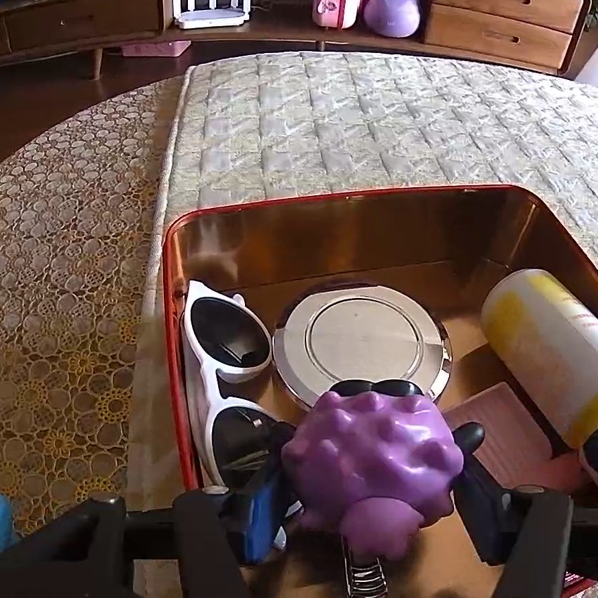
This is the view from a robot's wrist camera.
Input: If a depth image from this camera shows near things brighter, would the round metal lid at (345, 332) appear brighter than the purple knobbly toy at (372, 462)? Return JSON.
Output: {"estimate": "no"}
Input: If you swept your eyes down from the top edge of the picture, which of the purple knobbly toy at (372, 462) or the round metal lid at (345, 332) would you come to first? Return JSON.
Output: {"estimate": "the round metal lid"}
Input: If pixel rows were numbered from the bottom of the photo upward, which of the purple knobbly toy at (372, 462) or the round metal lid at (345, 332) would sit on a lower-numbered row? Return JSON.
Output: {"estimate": "the purple knobbly toy"}
